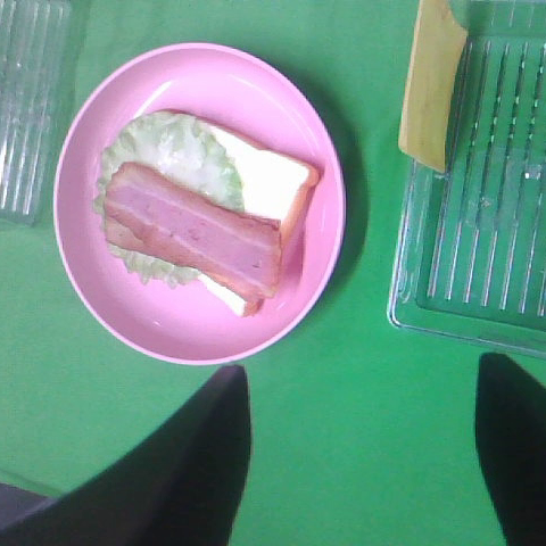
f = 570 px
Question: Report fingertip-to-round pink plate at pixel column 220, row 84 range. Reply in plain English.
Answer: The round pink plate is 0.316m away.

